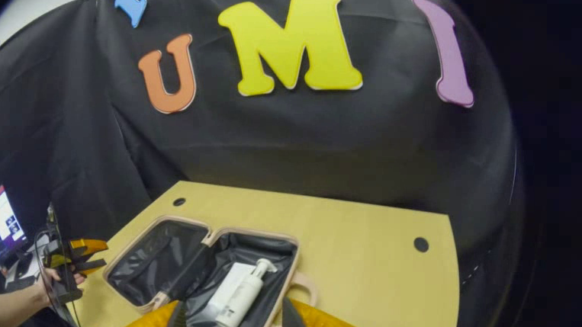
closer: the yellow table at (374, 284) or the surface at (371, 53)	yellow table at (374, 284)
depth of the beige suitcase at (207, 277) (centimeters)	46.6
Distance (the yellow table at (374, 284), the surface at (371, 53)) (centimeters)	61.0
